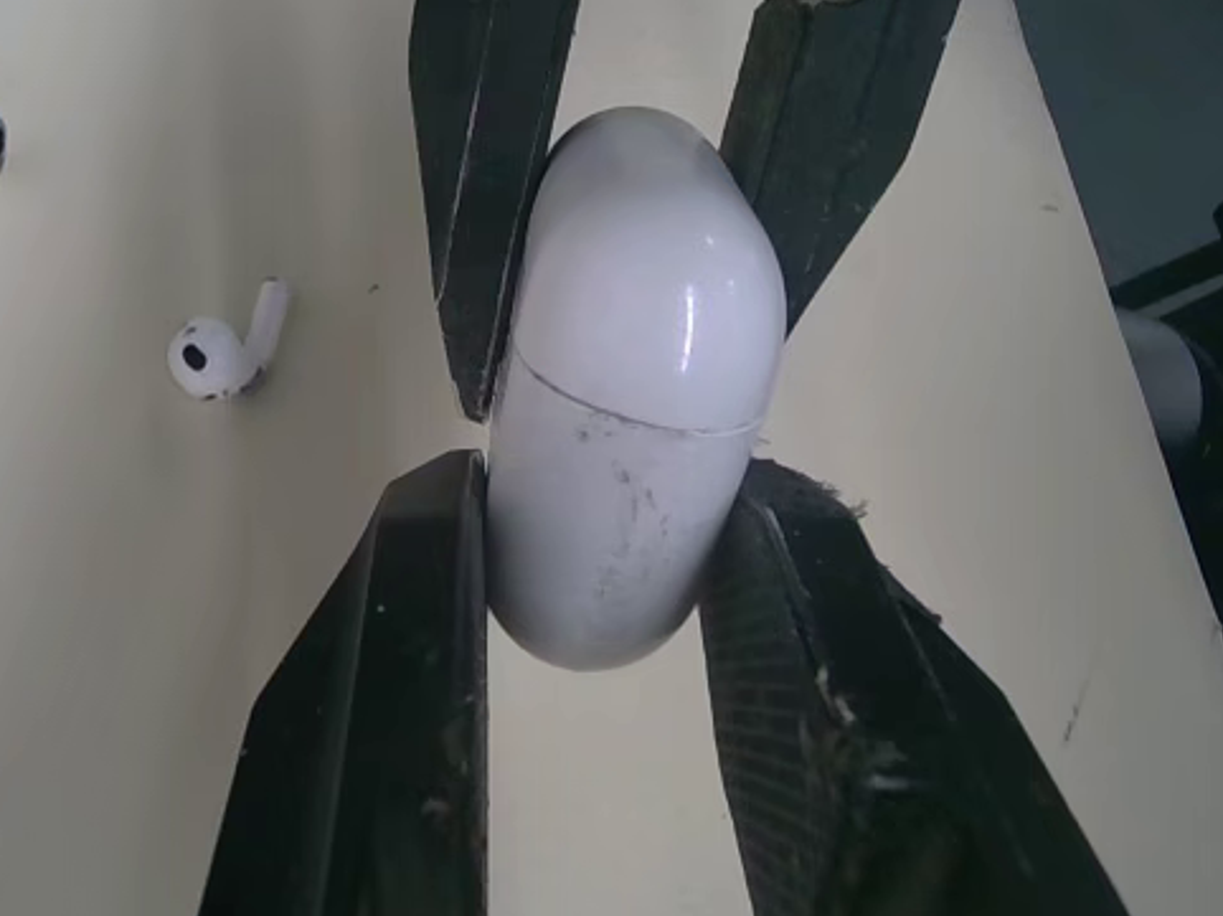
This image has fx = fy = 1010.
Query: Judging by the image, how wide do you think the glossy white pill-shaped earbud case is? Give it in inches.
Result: I'd say 0.8 in.
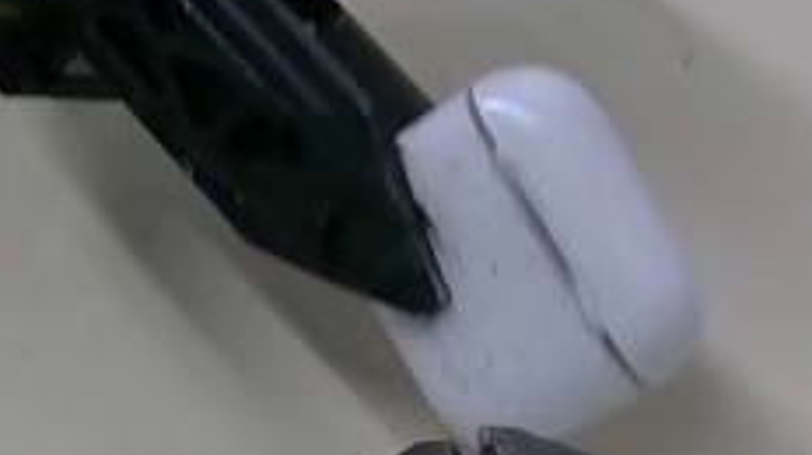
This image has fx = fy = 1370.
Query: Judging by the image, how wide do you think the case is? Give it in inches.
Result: I'd say 1.7 in.
